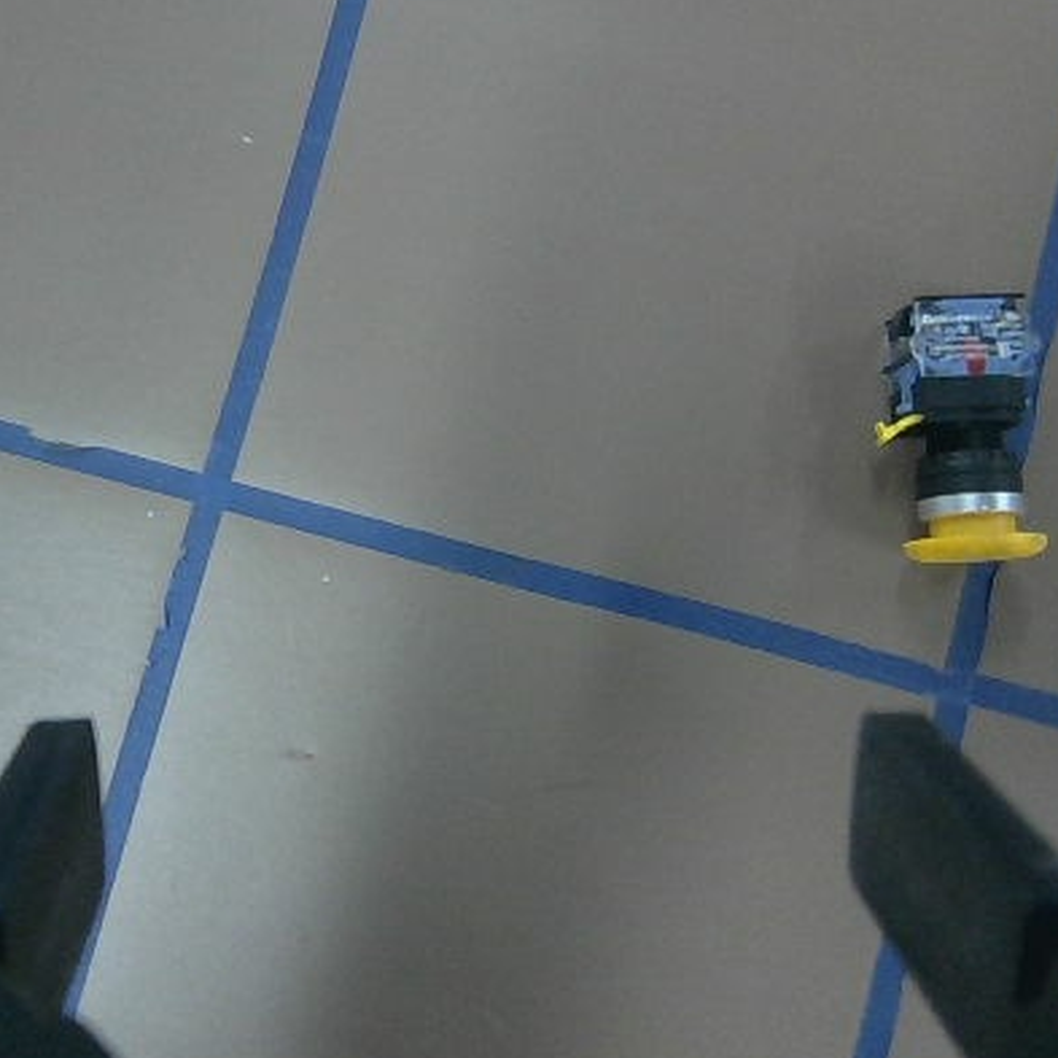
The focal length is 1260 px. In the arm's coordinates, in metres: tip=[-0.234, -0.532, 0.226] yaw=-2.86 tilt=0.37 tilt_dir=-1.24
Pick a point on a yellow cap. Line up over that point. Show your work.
Yellow cap: pixel (962, 539)
Going straight down, the gripper lands at: (454, 697)
Gap right in the image ≈ 0.144 m
Gap up in the image ≈ 0.044 m
Image right, in the arm's axes = (cos(yaw), sin(yaw)) = (cos(-2.86), sin(-2.86)) = (-0.961, -0.278)
Image up, in the arm's axes = (-sin(yaw), cos(yaw)) = (0.278, -0.961)
Move = gap right × image right + gap up × image up = 0.144 × (-0.961, -0.278) + 0.044 × (0.278, -0.961) = (-0.126, -0.082) m
New position = tip + move = (-0.234, -0.532) + (-0.126, -0.082) = (-0.360, -0.614) m
Distance to move = √((-0.126)² + (-0.082)²) = 0.150 m
Lined up to begin with (within 0.02 m)? 0.150 ≥ 0.02, so no
